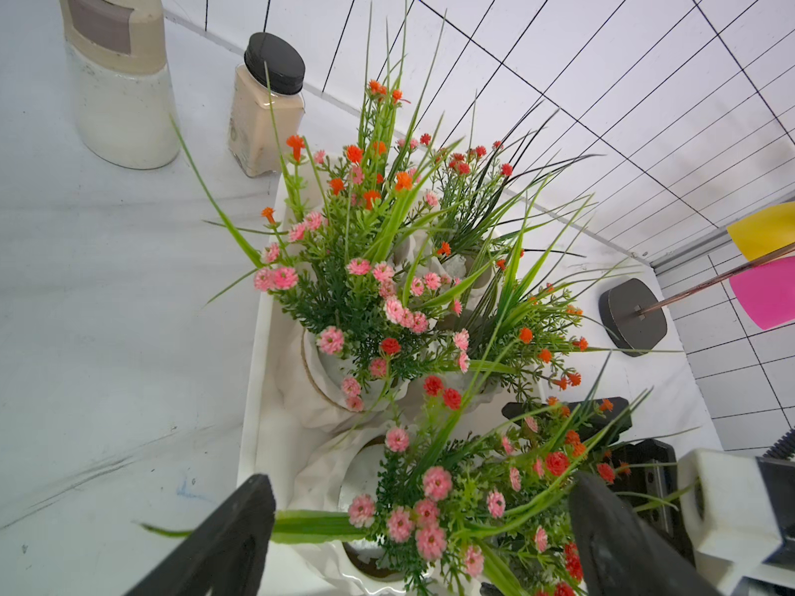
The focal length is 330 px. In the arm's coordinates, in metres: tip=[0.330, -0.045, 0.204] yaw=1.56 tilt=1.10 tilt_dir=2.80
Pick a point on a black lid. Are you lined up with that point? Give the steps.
Black lid: at (276, 64)
Spot straight below the gripper: (268, 501)
Error right in the image ≈ -0.074 m (measured in the arm's xy plane; from this camera angle, the point appears right of the landing spot)
Error up in the image ≈ 0.258 m
Image right, in the arm's axes = (cos(yaw), sin(yaw)) = (cos(1.56), sin(1.56)) = (0.011, 1.000)
Image up, in the arm's axes = (-sin(yaw), cos(yaw)) = (-1.000, 0.011)
Move = error right * image right + error up * image up = -0.074 * (0.011, 1.000) + 0.258 * (-1.000, 0.011) = (-0.259, -0.071) m
New position = tip + move = (0.330, -0.045) + (-0.259, -0.071) = (0.071, -0.116) m
Distance to move = sqrt((-0.259)^2 + (-0.071)^2) = 0.269 m
Lined up (within 0.02 m)? 0.269 >= 0.02, so no
